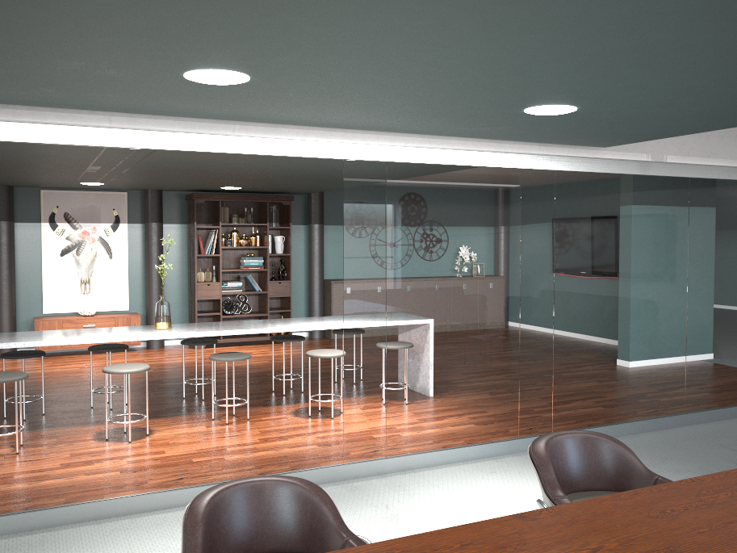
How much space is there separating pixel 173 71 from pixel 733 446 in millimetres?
4364

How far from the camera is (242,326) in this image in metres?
5.86

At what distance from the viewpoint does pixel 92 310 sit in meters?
9.08

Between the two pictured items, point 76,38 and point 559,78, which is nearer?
point 76,38

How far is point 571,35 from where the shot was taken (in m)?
2.14

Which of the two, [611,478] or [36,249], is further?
[36,249]

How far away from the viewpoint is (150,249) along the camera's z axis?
9.13 metres

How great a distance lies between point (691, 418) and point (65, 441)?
459 cm

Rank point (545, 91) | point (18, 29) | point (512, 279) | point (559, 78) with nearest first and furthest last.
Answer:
point (18, 29), point (559, 78), point (545, 91), point (512, 279)

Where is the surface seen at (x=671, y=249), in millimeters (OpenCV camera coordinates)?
(2243, -198, 5282)

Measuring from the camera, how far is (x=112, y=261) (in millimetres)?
9131

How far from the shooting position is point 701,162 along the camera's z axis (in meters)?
5.25

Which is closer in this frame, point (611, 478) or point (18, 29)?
point (18, 29)

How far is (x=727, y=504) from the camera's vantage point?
1926 millimetres

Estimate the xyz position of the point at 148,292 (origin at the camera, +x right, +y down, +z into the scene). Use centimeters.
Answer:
(-280, 21, 917)

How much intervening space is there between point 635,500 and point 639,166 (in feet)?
11.9

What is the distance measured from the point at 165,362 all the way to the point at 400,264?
4719 millimetres

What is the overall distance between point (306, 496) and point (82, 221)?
25.9 feet

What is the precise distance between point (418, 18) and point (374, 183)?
7.43ft

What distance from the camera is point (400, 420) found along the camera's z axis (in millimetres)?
4378

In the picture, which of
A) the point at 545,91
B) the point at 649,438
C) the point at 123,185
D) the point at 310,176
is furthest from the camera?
the point at 123,185

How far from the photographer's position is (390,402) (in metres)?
4.34

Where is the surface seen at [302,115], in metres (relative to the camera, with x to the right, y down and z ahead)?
(-0.33, -0.80, 3.57)
